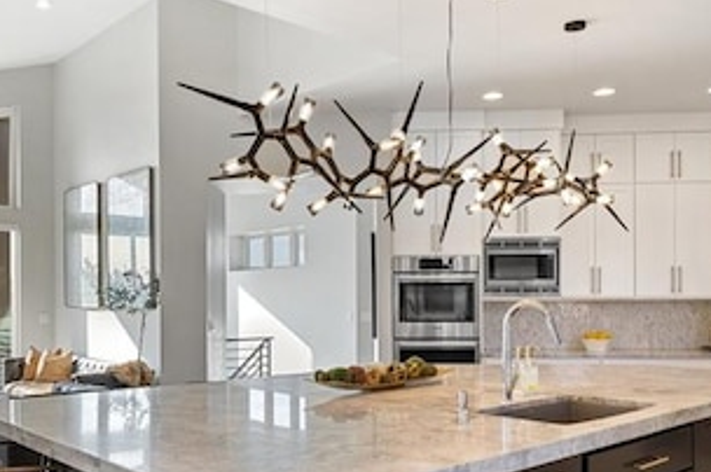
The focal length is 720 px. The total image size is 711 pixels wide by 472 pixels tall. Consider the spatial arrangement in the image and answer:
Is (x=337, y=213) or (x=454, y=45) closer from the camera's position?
(x=454, y=45)

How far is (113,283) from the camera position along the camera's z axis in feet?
22.8

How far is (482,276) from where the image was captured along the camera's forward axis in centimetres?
609

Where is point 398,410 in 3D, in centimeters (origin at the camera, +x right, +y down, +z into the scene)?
(16, 67, 271)

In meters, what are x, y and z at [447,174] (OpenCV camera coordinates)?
(0.41, -0.27, 3.41)

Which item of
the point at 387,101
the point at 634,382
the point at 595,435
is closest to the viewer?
the point at 595,435

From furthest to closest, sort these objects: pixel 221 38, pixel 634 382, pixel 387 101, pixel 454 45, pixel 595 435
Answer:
1. pixel 221 38
2. pixel 387 101
3. pixel 454 45
4. pixel 634 382
5. pixel 595 435

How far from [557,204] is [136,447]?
490 cm

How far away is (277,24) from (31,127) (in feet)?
12.4

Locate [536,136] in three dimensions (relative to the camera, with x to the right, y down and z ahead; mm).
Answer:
(1447, -787, 6170)

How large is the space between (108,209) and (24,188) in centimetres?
179

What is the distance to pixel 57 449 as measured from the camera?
1.96m

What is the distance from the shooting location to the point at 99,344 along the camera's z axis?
7321 millimetres

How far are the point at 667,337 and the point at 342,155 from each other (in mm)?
3316

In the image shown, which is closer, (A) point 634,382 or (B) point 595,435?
(B) point 595,435

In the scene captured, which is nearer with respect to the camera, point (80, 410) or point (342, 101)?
point (80, 410)

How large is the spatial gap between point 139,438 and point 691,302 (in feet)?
19.1

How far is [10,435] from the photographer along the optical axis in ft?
7.32

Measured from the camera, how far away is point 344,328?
341 inches

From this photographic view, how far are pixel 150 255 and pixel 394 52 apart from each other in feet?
9.84

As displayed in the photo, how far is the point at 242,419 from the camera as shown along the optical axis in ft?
8.03

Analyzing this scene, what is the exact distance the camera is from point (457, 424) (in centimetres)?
242

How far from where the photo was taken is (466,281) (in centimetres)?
591
